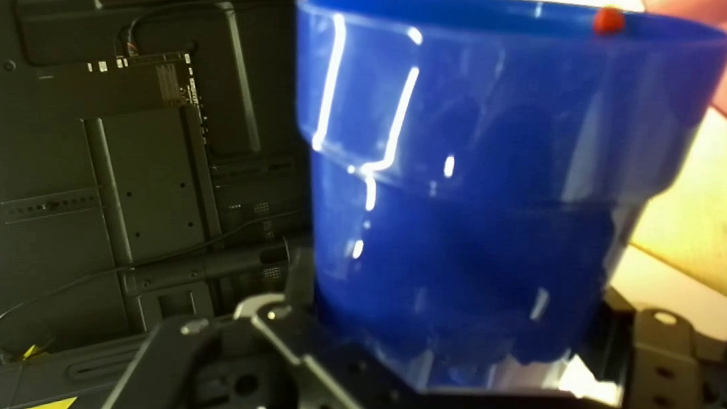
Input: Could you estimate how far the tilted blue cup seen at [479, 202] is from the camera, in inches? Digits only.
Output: 3.6
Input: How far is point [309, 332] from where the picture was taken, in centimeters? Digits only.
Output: 10.7
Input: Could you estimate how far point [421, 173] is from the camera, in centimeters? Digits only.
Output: 9.0
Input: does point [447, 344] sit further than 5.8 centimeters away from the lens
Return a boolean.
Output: true
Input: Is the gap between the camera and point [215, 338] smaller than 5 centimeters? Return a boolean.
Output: false
